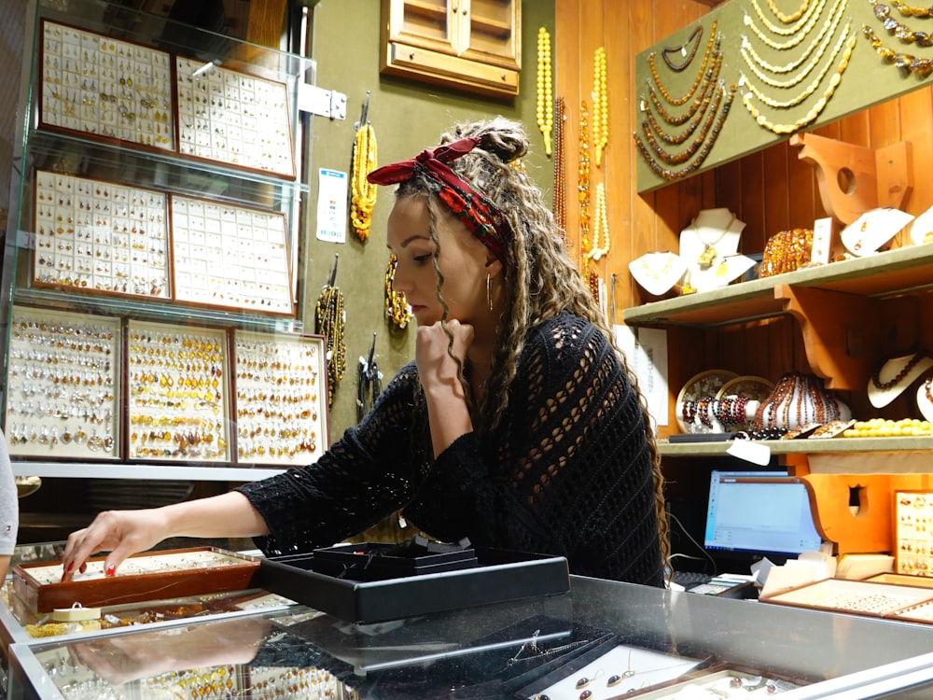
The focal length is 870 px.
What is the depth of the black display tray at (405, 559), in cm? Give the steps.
Edge pixels: (313, 568), (474, 550)
True span: about 12.6 cm
Span in pixels = sqrt((474 - 313)^2 + (568 - 550)^2) = 162 px
Depth = focal length * true span / span in pixels = 870 * 12.6 / 162 = 67.7 cm
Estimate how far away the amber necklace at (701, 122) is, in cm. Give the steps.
Edge pixels: (642, 123), (724, 123)
True span: about 27.8 cm
Span in pixels = 724 - 642 = 82 px
Depth = focal length * true span / span in pixels = 870 * 27.8 / 82 = 295.0 cm
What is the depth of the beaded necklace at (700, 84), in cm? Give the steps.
Edge pixels: (716, 38), (670, 124)
True span: about 32.6 cm
Span in pixels = sqrt((716 - 670)^2 + (124 - 38)^2) = 98 px
Depth = focal length * true span / span in pixels = 870 * 32.6 / 98 = 289.4 cm
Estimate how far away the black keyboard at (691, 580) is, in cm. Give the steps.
Edge pixels: (671, 578), (709, 581)
True span: about 11.0 cm
Span in pixels = sqrt((709 - 671)^2 + (581 - 578)^2) = 38 px
Depth = focal length * true span / span in pixels = 870 * 11.0 / 38 = 251.8 cm
